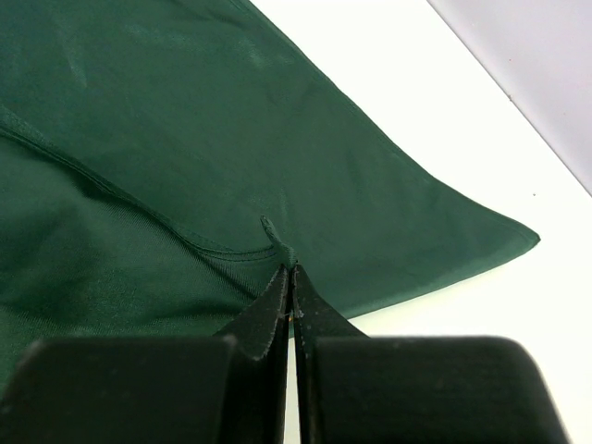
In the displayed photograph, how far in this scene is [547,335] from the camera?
0.331m

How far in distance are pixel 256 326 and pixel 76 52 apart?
0.612 ft

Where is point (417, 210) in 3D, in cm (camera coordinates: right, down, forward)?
(9.6, -1.0, 28.1)

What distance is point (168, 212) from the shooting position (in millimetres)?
194

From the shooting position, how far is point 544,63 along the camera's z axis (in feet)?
1.204

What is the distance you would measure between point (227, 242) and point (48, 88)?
0.390 ft

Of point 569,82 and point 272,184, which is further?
point 569,82

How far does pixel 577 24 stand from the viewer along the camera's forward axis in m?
0.330

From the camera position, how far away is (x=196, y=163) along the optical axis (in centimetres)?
20.7

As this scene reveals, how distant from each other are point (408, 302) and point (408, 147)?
0.408 ft

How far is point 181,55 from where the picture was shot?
0.216m

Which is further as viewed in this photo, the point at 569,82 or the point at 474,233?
the point at 569,82

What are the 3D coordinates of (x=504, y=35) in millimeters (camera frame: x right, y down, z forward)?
(215, -191, 365)

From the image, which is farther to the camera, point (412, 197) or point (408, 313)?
point (412, 197)

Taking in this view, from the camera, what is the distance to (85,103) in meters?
0.186

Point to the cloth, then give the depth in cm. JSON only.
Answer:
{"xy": [231, 121], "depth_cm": 22.3}

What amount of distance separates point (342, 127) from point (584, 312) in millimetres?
326

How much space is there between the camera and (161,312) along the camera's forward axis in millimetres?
181
